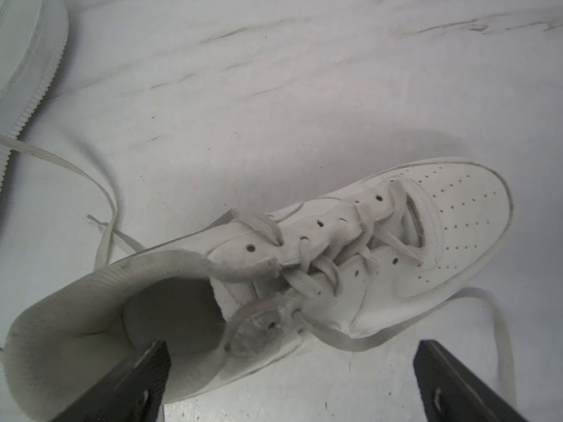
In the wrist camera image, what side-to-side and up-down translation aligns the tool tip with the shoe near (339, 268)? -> 2.4 cm right and 0.1 cm up
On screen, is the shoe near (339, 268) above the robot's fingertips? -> Yep
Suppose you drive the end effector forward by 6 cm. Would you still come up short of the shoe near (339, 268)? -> Nope
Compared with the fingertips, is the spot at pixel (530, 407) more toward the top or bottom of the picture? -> Bottom
